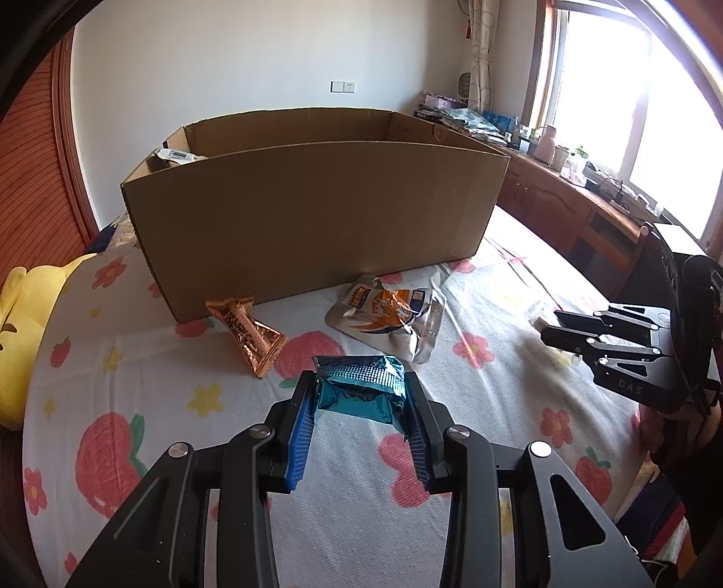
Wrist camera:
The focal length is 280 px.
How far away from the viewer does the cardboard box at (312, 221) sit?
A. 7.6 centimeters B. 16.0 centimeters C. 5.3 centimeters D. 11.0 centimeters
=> B
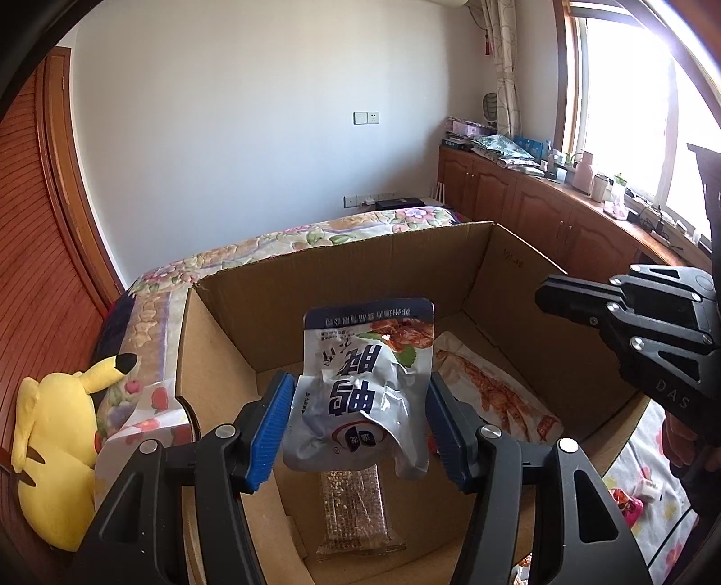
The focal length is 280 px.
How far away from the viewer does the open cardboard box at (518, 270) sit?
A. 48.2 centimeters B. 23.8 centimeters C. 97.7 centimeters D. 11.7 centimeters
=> B
